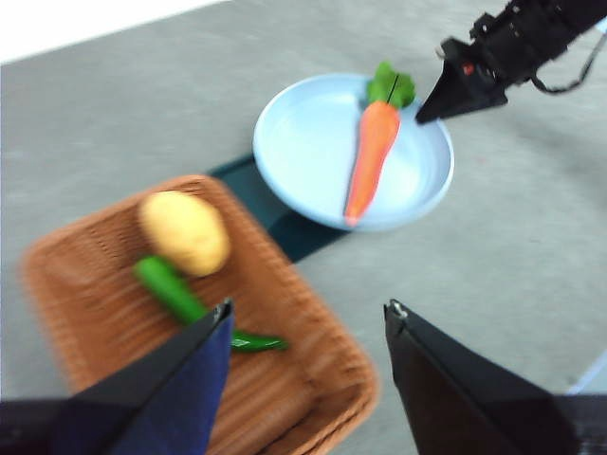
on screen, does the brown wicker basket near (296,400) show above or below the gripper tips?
The brown wicker basket near (296,400) appears below the gripper tips in the frame.
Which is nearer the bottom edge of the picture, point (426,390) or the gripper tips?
Point (426,390) is nearer the bottom of the picture than the gripper tips.
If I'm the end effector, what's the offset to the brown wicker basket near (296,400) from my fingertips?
Reaching the brown wicker basket means the fingers travel 1.3 cm left, 20.3 cm down and 19.7 cm forward.
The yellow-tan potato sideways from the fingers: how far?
The side offset from the fingertips to the yellow-tan potato works out to 11.9 cm left.
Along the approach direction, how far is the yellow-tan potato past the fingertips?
The forward offset of the yellow-tan potato from the gripper's fingertips along the gripper's pointing direction is 27.2 cm.
